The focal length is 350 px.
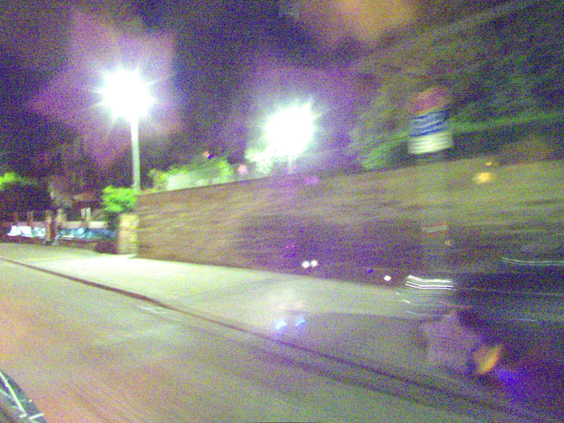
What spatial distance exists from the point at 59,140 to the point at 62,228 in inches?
875

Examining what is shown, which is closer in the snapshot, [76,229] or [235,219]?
[235,219]

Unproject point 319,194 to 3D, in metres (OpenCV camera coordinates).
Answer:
(0.93, -0.42, 8.67)

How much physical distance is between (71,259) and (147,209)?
3067 millimetres

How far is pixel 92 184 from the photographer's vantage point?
27.8 metres

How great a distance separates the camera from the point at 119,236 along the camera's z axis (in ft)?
47.6

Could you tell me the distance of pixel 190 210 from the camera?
1137 centimetres

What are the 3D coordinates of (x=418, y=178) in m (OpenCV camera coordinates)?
(2.84, -0.66, 7.24)

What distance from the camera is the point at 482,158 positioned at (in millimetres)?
6568

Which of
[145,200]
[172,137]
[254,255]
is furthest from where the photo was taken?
[172,137]

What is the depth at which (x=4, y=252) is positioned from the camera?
605 inches

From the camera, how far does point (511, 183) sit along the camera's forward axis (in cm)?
623

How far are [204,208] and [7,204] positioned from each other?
79.6 feet

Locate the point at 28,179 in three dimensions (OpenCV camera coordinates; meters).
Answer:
(-21.70, -2.66, 30.35)

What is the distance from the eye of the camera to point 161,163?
2704 centimetres

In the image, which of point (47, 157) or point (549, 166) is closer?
point (549, 166)

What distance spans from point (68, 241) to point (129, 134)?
29.5ft

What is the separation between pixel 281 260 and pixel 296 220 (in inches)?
43.8

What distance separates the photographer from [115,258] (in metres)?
12.3

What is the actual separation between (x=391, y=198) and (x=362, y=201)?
677 mm

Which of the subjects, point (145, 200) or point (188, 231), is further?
point (145, 200)

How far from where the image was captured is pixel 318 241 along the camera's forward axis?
8529 millimetres

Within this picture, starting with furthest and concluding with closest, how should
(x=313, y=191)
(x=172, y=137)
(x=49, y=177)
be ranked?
(x=49, y=177)
(x=172, y=137)
(x=313, y=191)
